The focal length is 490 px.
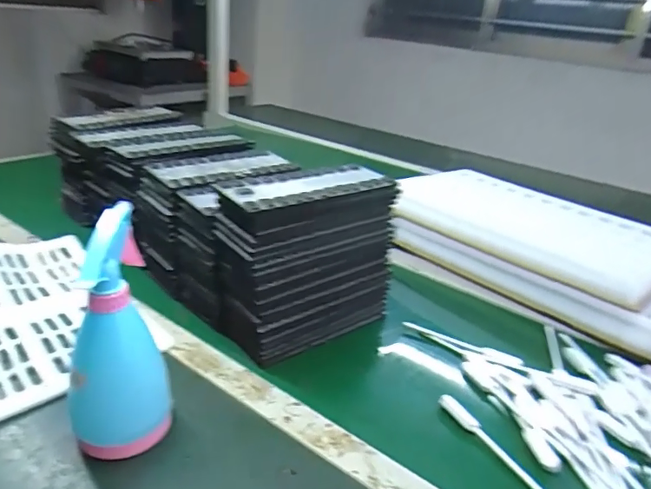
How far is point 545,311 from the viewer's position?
27.19 inches

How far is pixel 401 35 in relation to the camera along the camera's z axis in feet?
7.72

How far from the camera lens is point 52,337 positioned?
53.3cm

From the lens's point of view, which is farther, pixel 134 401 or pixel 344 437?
pixel 344 437

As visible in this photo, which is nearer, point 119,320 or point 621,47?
point 119,320

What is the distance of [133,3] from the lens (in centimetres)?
210.5

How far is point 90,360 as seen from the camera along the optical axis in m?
0.38

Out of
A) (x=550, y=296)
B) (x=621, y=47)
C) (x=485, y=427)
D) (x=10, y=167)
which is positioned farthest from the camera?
(x=621, y=47)

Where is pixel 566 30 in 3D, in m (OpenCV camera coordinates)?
(1.001, -0.888, 2.063)

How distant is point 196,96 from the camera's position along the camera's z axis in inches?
82.60

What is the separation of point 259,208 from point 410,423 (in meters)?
0.27

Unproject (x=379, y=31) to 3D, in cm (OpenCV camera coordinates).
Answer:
(26.3, -103.3, 238.9)

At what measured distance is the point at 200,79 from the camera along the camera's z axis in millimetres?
2240

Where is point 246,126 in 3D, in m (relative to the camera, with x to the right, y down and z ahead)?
(-0.244, -0.366, 1.511)

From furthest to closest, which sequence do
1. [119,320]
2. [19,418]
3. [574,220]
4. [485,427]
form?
1. [574,220]
2. [485,427]
3. [19,418]
4. [119,320]

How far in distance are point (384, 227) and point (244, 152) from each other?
0.816ft

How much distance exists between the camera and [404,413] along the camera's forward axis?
0.51 meters

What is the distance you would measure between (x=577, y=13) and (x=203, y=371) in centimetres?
216.9

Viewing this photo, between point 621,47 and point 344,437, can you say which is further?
point 621,47

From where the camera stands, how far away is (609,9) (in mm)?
1970

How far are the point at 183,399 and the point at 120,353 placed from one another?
107 mm

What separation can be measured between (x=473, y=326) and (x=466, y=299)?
4.1 centimetres

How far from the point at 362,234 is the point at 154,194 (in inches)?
10.42
